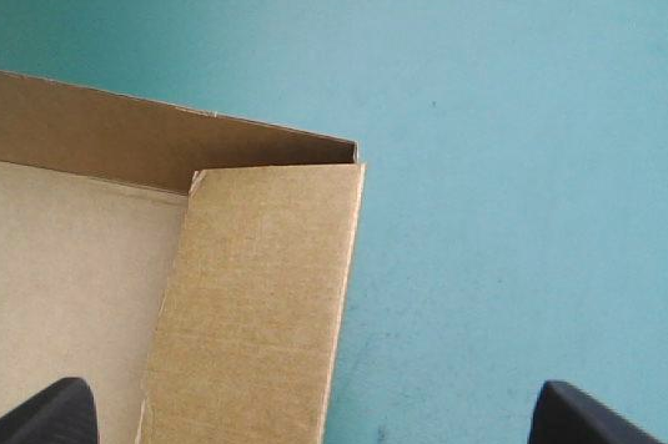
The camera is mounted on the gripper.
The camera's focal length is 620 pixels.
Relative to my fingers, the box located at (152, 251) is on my left.
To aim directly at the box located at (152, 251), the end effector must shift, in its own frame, down.
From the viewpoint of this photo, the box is 37.8 centimeters away.
